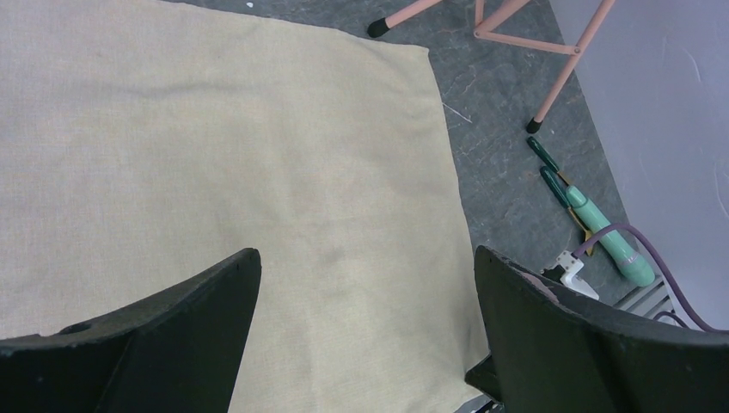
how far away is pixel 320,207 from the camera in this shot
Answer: 41.7cm.
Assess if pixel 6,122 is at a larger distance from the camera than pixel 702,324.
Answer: No.
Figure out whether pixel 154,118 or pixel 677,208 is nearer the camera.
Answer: Pixel 154,118.
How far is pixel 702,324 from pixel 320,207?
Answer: 78.1cm.
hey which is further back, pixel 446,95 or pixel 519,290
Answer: Pixel 446,95.
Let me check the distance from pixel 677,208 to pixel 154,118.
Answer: 86.1cm.
